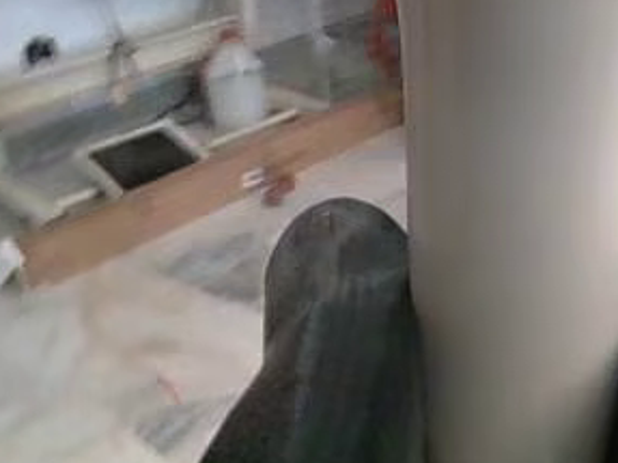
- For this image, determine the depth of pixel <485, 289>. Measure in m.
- around 0.070 m
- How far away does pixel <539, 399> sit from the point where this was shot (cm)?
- around 7.5 cm
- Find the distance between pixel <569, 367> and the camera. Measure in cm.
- around 7.3 cm
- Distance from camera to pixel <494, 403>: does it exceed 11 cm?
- nope
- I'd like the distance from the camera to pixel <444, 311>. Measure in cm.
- around 7.3 cm
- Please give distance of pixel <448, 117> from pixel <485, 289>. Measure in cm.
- around 1.5 cm
